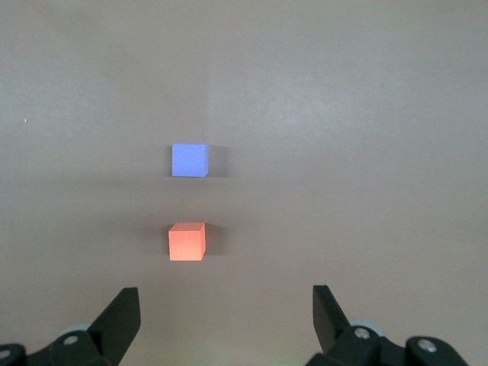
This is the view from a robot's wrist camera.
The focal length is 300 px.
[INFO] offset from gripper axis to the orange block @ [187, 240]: Left 9.9cm / down 9.6cm
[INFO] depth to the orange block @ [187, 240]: 57.0cm
